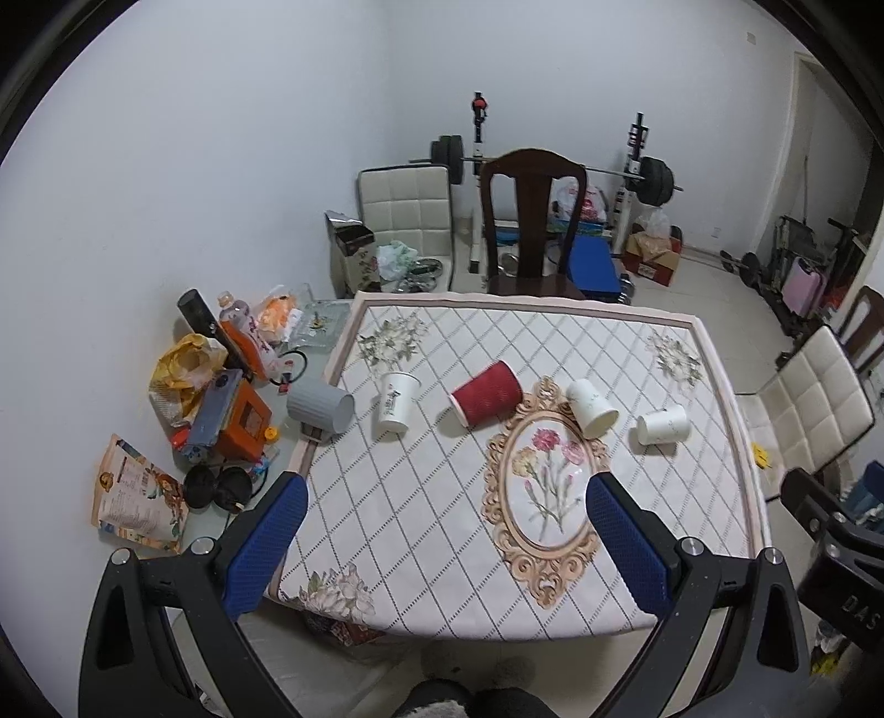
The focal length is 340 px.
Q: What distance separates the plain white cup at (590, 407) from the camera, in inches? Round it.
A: 20 in
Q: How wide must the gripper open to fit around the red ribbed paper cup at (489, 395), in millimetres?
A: 72 mm
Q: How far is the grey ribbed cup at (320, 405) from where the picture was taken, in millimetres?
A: 538 mm
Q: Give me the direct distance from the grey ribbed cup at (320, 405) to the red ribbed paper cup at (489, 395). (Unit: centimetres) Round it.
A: 28 cm
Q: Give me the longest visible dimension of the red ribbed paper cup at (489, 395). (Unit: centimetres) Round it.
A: 11 cm
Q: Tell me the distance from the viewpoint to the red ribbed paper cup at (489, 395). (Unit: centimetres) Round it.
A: 54 cm
